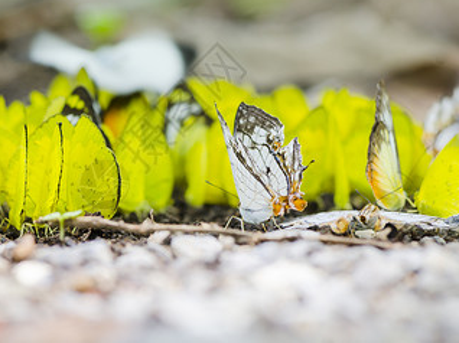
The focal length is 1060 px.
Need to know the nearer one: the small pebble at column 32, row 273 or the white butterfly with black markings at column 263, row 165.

the small pebble

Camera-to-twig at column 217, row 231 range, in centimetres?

~27.2 centimetres

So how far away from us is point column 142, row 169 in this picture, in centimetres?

~31.1 centimetres

